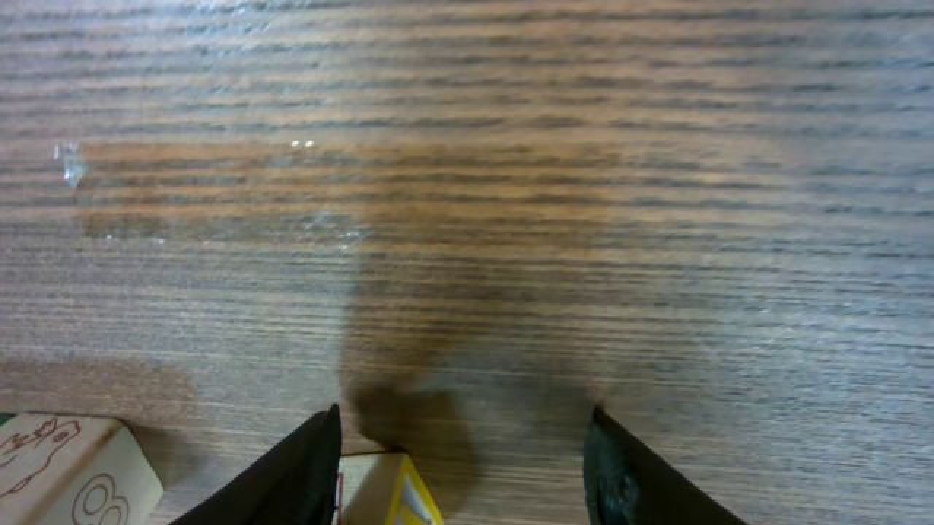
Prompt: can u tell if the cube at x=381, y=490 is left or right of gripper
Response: left

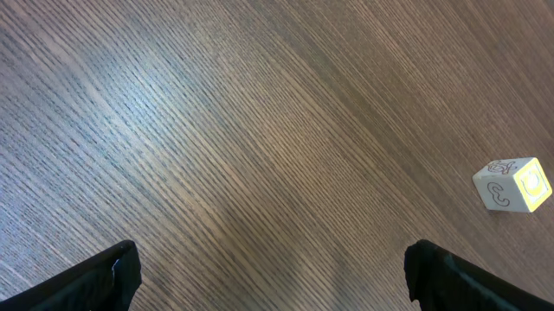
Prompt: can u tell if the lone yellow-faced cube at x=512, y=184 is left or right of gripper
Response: right

